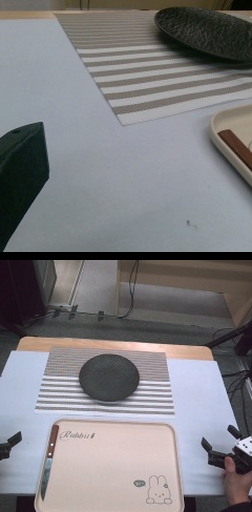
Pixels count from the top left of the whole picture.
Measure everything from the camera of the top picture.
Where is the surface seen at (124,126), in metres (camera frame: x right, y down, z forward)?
(-0.001, 0.000, 0.209)

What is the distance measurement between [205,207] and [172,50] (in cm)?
24.8

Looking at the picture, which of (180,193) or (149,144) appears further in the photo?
(149,144)

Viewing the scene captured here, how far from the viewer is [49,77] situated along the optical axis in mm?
253

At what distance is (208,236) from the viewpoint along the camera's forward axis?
144mm

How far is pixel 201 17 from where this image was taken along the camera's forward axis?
0.422 meters

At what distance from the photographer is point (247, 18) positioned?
53.2 cm

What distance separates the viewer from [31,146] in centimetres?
7.9

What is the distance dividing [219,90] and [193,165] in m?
0.130

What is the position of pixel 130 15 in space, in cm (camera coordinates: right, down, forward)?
(0.9, -21.1, 43.3)

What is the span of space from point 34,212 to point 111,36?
0.282 m

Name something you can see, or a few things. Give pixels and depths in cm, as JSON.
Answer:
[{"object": "tray", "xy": [221, 142], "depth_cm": 18.6}]

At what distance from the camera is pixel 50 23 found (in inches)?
14.11

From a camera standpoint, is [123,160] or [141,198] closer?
[141,198]

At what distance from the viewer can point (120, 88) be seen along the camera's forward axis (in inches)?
9.86

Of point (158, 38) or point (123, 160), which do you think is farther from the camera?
point (158, 38)

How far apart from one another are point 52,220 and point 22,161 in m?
0.084

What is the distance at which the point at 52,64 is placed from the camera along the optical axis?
27.2cm
